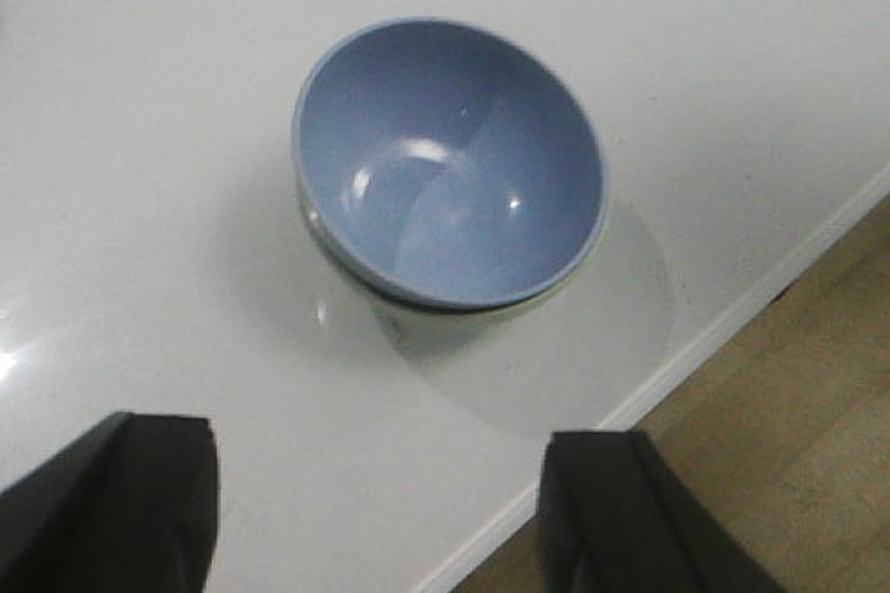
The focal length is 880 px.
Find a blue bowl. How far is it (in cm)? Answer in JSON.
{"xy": [451, 181], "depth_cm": 41.8}
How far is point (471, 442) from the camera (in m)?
0.384
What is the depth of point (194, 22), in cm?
49.1
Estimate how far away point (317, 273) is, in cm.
42.0
